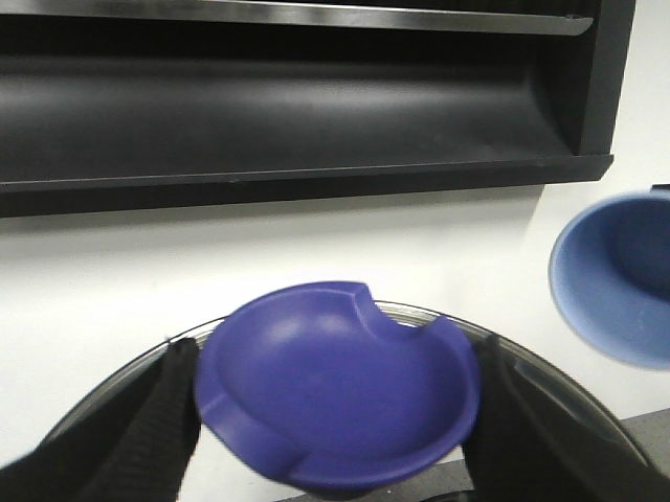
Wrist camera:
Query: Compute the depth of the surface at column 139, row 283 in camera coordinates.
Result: 0.413 m.
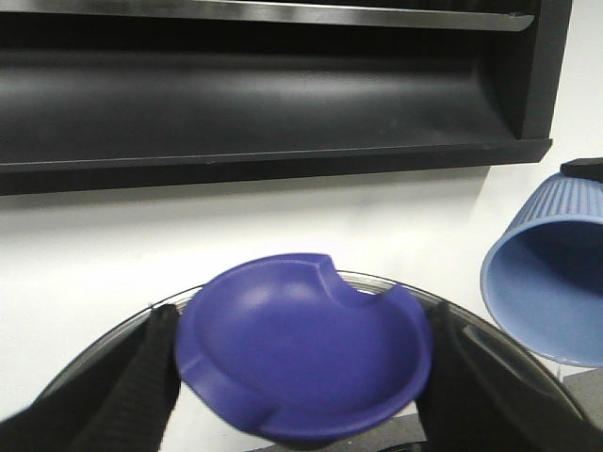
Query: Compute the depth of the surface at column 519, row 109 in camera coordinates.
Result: 0.428 m.
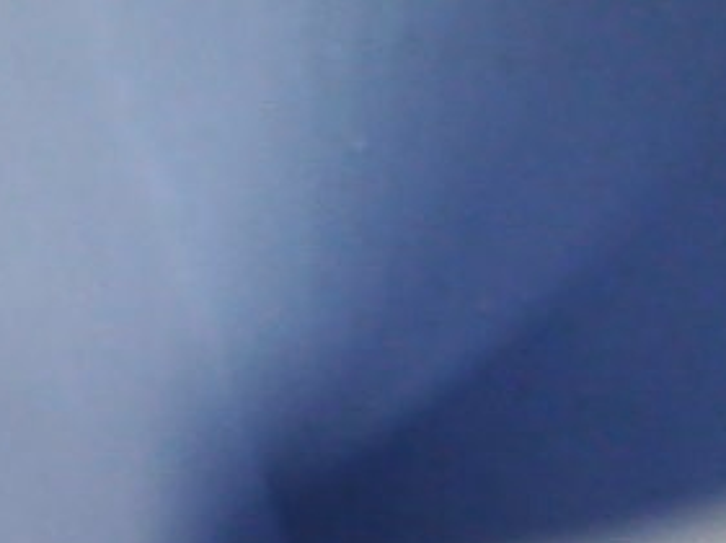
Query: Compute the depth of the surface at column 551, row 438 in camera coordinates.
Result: 0.111 m.
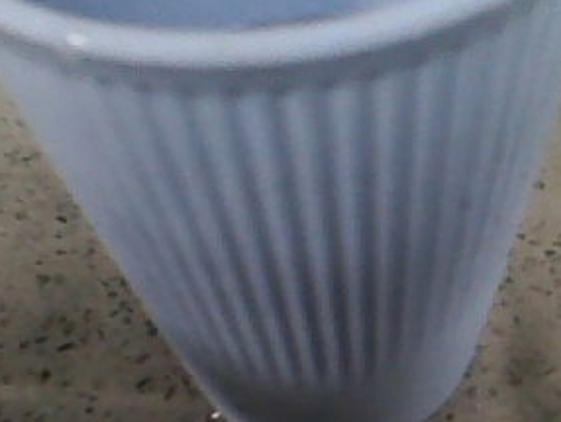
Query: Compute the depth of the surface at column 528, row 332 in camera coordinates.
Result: 0.183 m.
